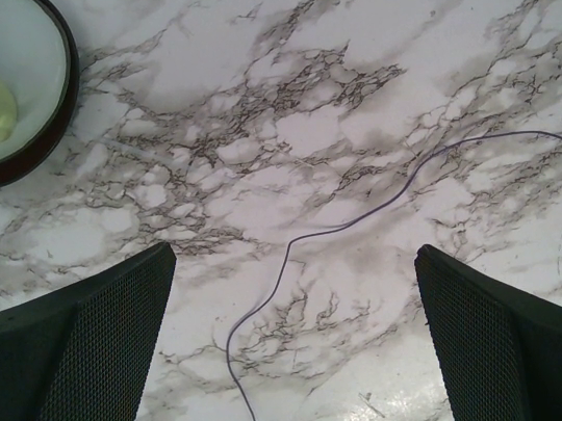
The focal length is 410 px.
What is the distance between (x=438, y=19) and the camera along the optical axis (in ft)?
1.14

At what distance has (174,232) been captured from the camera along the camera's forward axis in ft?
1.26

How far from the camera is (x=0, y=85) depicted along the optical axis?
37.5 centimetres

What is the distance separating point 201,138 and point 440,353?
30.7 centimetres

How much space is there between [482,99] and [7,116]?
420 millimetres

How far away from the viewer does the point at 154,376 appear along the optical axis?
38.3 centimetres

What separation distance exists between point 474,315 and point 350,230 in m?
0.26

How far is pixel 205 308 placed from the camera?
376 millimetres

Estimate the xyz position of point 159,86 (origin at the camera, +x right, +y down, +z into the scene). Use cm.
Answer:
(-11.5, -11.8, 38.9)

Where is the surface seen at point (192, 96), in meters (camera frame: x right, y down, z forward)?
(-0.083, -0.108, 0.384)

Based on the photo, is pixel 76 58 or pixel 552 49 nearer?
pixel 552 49

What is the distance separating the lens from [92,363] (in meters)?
0.09

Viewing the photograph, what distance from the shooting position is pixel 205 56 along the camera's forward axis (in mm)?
383

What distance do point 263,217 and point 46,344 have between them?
0.29 meters

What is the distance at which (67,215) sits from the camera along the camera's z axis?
0.40 metres

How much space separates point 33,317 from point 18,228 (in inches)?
15.27

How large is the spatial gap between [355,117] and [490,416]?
0.30 metres

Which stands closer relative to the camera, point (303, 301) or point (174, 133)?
point (303, 301)

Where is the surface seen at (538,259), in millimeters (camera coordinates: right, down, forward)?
(215, 41, 330)

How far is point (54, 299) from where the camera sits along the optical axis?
0.10 m

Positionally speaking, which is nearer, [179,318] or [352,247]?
[352,247]
